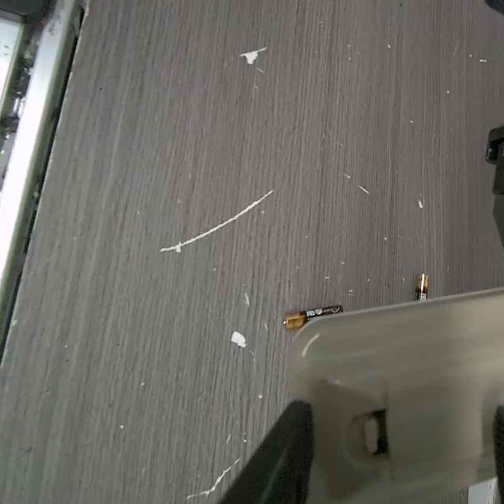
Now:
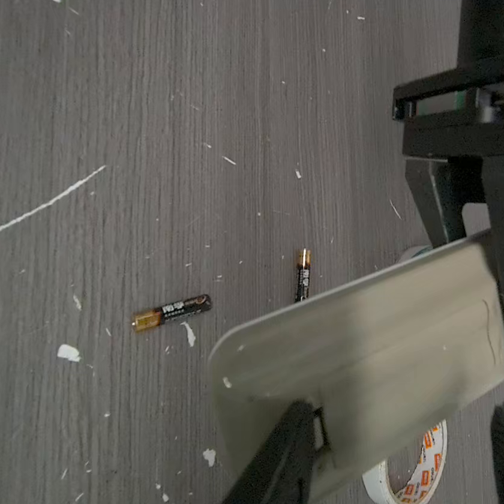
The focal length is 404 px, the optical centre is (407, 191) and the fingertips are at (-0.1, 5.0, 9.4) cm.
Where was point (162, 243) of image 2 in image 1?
[309, 257]
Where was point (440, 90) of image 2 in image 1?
out of view
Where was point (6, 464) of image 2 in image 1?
[192, 420]
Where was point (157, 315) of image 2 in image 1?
[302, 317]
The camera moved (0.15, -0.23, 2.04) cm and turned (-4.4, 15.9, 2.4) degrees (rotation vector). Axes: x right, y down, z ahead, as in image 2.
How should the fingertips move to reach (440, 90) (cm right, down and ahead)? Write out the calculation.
Match in image 1: out of view, so can't triangulate
Depth ≈ 14.1 cm
Right of the camera ≈ 1.1 cm
Down from the camera ≈ -3.3 cm
From the fingertips = (right, down, depth) − fingertips = (1.1, -3.3, 14.1) − (-0.1, 5.0, 9.4) = (1.2, -8.3, 4.7) cm
Between the fingers? no
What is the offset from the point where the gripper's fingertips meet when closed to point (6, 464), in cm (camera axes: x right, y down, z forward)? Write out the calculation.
Match in image 1: (192, 420)
Lens distortion: small
With the camera's turn undone = (192, 420) rotated by (4.4, -15.9, -2.4) degrees = (46, 436)
Parallax in x = 46 − 6 = 40 px
Pixels from centre = 46 − 407 = -361 px
Depth = (focal length × move right − pixels from centre × move ahead) ÷ parallax = (404 × 0.15 − (-361) × 2.04) ÷ 40 = (60.6 − (-736.44)) ÷ 40 = 797.04 ÷ 40 = 19.9 cm
Right of the camera ≈ -19.8 cm
Down from the camera ≈ 12.7 cm
From the fingertips = (right, down, depth) − fingertips = (-19.8, 12.7, 19.9) − (-0.1, 5.0, 9.4) = (-19.7, 7.7, 10.5) cm
Between the fingers? no
